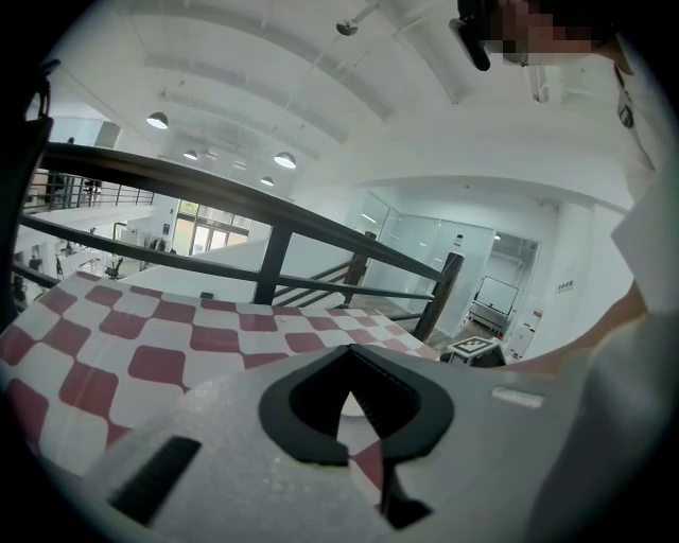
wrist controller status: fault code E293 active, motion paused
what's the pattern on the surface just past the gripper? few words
red and white checks
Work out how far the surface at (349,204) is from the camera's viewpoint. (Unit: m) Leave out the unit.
3.54
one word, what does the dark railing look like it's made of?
Metal
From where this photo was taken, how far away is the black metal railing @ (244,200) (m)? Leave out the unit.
0.38
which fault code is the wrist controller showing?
The wrist controller is showing fault code E293.
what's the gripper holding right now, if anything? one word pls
Nothing
